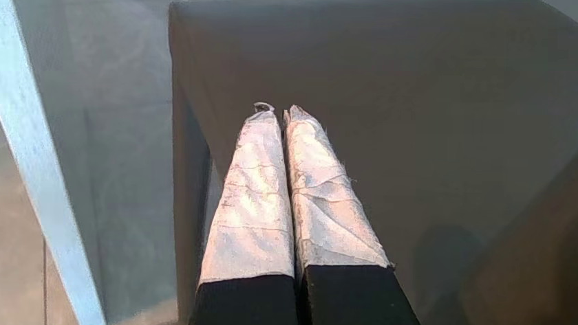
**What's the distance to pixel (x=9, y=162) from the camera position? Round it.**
The depth is 37 in.

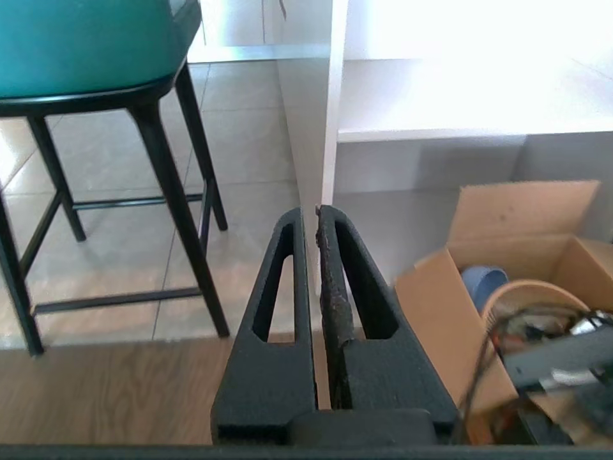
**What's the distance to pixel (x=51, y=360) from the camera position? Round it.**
The depth is 31 in.

